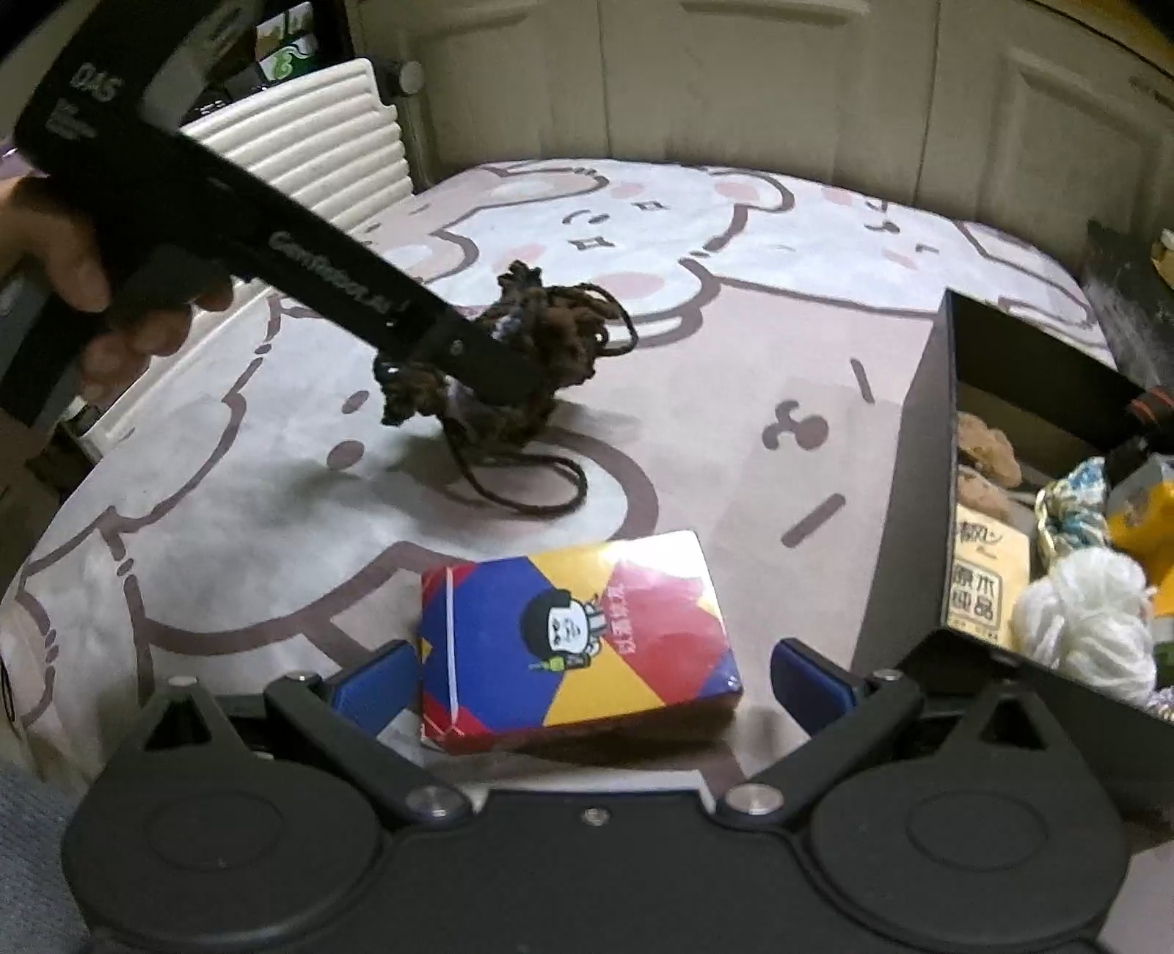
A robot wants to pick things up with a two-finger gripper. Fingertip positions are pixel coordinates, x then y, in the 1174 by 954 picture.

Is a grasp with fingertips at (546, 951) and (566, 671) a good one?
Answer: No

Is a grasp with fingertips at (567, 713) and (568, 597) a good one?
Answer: No

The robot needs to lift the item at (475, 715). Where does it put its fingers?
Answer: [[553, 542], [597, 787]]

